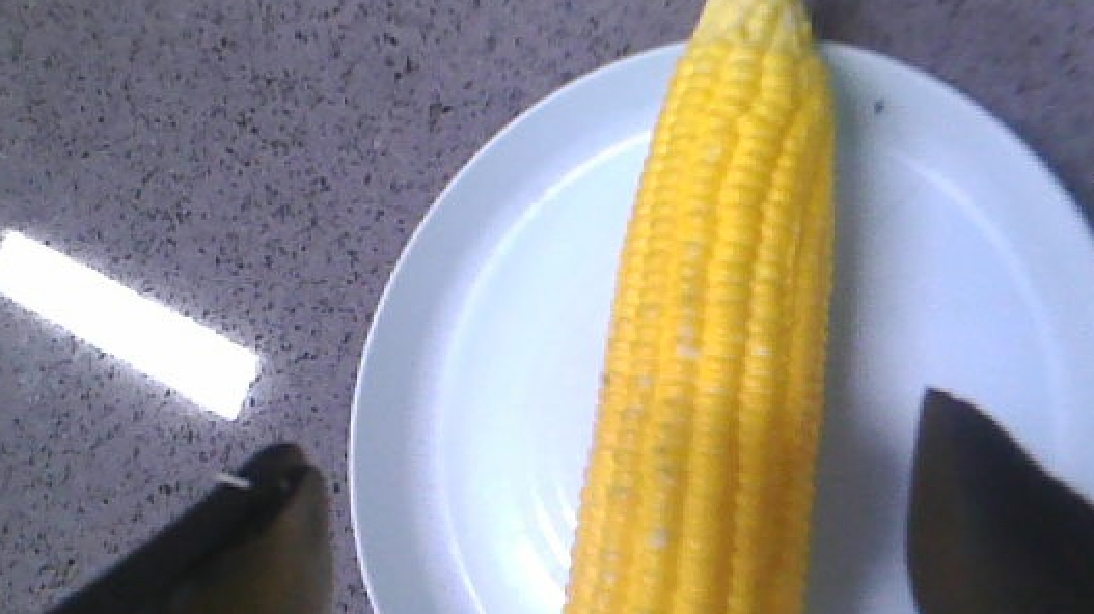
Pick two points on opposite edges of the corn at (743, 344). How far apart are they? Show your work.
Real size ≈ 4.4 cm
Endpoints: (611, 331), (822, 353)
Size in pixels = √((822 - 611)² + (353 - 331)²) = 212 px
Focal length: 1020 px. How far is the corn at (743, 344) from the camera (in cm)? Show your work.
Depth = focal length × real size / size in pixels = 1020 × 4.4 / 212 = 21.2 cm
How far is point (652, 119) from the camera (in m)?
0.266
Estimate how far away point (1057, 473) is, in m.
0.208
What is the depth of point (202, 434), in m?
0.308
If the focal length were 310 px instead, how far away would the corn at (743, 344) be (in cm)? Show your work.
Depth = focal length × real size / size in pixels = 310 × 4.4 / 212 = 6.4 cm
